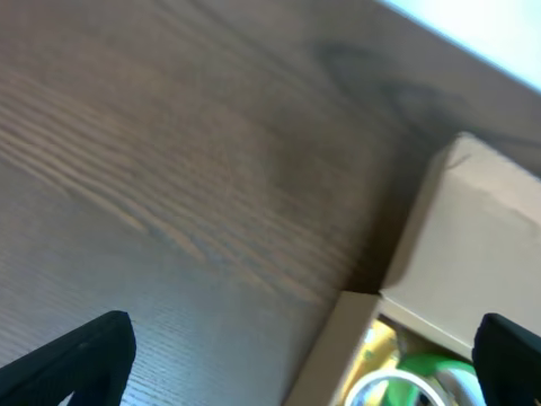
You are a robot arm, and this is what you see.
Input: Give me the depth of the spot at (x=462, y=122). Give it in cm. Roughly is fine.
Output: 40 cm
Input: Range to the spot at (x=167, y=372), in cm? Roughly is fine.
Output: 32 cm
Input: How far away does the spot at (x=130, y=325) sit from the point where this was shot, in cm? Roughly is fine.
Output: 10 cm
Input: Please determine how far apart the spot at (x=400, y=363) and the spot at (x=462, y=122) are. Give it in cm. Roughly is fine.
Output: 27 cm
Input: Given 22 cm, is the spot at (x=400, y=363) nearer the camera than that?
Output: no
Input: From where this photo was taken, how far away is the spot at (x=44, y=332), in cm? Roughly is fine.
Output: 32 cm
